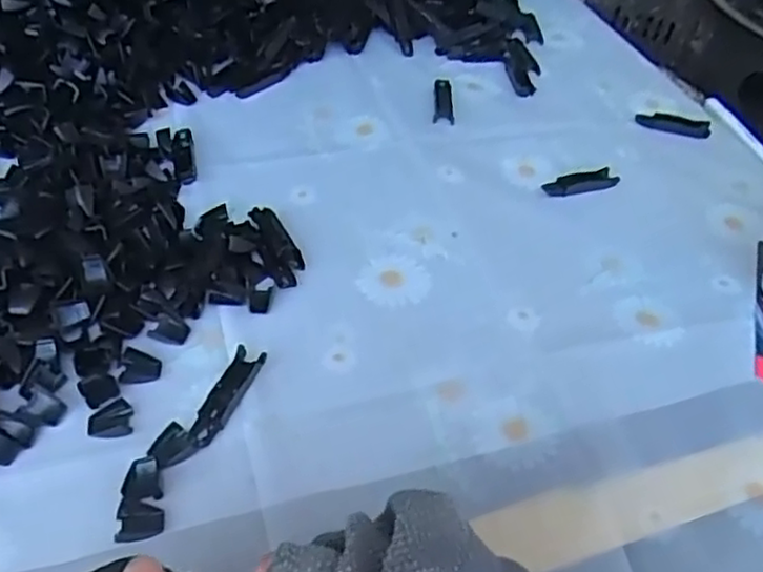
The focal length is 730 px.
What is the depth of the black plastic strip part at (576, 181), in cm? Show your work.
Edges: (542, 190), (618, 176)
True size ~ 6.3 cm
Size in pixels = sqrt((618 - 542)**2 + (190 - 176)**2) = 77 px
Distance from the camera = focal length * true size / size in pixels = 730 * 6.3 / 77 = 59.7 cm
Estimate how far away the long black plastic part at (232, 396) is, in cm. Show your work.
Edges: (261, 352), (202, 448)
True size ~ 6.4 cm
Size in pixels = sqrt((261 - 202)**2 + (448 - 352)**2) = 113 px
Distance from the camera = focal length * true size / size in pixels = 730 * 6.4 / 113 = 41.3 cm
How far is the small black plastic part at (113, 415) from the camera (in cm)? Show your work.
Edges: (87, 427), (132, 427)
True size ~ 2.5 cm
Size in pixels = 132 - 87 = 45 px
Distance from the camera = focal length * true size / size in pixels = 730 * 2.5 / 45 = 40.6 cm
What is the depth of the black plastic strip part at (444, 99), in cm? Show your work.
Edges: (438, 79), (436, 122)
True size ~ 3.9 cm
Size in pixels = sqrt((438 - 436)**2 + (122 - 79)**2) = 43 px
Distance from the camera = focal length * true size / size in pixels = 730 * 3.9 / 43 = 66.2 cm
